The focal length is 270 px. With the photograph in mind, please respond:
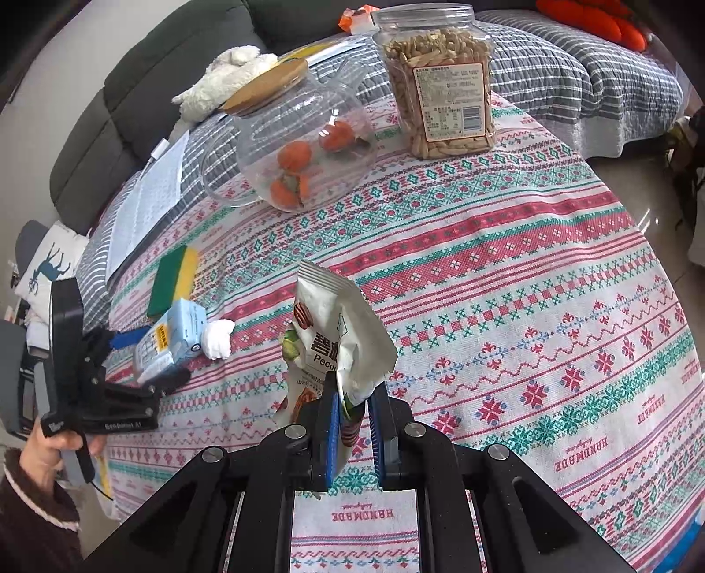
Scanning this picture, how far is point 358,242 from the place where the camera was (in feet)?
0.696

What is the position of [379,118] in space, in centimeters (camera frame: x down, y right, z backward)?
(-23.3, 3.0, -27.0)

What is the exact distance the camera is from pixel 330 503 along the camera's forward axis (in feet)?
0.474

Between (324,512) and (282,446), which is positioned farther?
(324,512)

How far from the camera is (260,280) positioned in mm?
237

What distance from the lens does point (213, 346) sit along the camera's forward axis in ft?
0.681

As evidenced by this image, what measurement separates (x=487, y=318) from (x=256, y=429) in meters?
0.183

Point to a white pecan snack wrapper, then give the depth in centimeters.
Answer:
[335,335], 10.6 centimeters

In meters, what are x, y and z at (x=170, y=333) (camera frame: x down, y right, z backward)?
(0.022, -0.180, -0.221)

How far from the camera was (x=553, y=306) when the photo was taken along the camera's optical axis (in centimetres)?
14.1

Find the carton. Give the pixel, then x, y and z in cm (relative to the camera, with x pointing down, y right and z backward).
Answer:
[174,340], at (2.8, -17.1, -21.6)

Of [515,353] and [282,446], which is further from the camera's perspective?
[515,353]

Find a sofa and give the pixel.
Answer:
[132,97]

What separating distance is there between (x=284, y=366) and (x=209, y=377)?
94mm

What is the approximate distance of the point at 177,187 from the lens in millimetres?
326

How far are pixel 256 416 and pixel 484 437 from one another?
0.524 feet

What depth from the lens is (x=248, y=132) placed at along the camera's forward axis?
186mm

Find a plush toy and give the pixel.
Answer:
(225, 77)

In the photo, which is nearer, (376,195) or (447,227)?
(447,227)

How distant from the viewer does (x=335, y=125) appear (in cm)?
19.2

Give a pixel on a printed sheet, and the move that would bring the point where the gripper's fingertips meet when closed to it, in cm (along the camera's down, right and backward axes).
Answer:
(150,203), offset (-22.7, -36.6, -22.7)

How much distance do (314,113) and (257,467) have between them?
23.6cm
